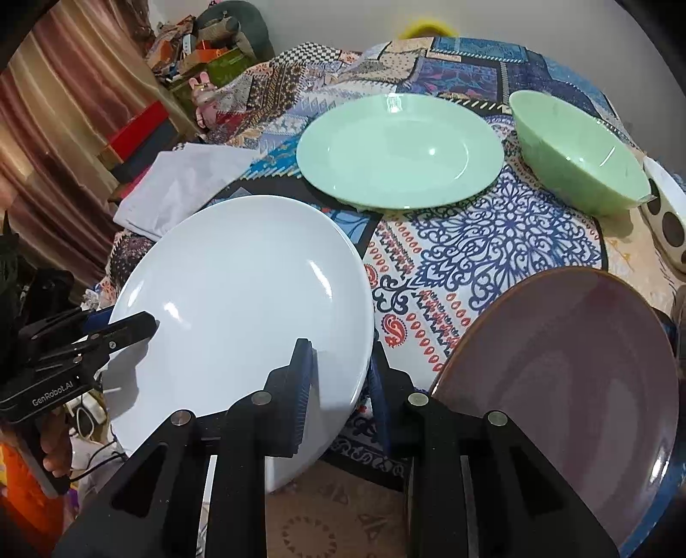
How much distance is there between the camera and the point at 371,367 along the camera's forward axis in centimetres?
10.7

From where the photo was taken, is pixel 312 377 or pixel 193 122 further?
pixel 193 122

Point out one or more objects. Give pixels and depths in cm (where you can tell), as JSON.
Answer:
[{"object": "patterned cloth", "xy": [472, 257], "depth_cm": 13.9}, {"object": "green plate", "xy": [398, 150], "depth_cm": 21.0}, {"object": "purple plate", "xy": [570, 365]}, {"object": "white plate", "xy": [240, 301], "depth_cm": 16.1}, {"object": "spotted dish", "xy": [669, 214]}]

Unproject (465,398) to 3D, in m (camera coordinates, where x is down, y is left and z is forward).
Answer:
(0.048, -0.056, 0.096)

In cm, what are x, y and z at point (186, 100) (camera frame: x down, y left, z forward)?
(-105.7, 85.0, 105.9)

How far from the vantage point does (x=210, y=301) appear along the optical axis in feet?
0.55

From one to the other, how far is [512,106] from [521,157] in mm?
49

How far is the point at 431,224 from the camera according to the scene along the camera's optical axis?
0.545ft

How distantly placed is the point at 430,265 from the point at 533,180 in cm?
12.1

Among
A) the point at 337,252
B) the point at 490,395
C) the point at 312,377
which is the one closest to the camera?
the point at 490,395

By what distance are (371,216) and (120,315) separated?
21.1 cm

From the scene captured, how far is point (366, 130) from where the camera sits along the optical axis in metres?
0.23

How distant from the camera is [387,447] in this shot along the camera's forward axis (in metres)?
0.07

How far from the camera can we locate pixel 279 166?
0.24m

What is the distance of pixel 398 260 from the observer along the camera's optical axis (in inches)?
6.23

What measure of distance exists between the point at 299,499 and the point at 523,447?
106 millimetres

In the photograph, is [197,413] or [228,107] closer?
[197,413]

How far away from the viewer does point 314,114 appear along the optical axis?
42.4 centimetres
